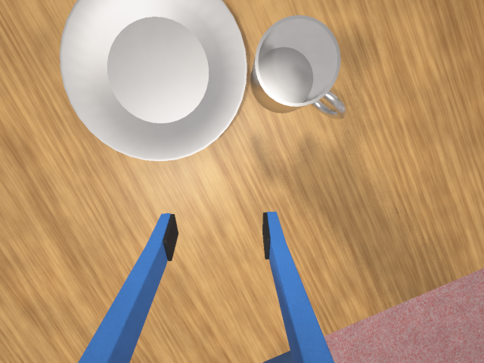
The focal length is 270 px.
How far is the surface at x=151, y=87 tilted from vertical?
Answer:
90 degrees
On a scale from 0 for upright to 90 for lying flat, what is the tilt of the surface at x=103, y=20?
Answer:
69 degrees
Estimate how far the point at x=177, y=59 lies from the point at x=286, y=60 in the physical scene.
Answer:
13 centimeters
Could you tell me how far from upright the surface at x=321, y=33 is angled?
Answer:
0 degrees
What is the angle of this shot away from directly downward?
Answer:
10 degrees
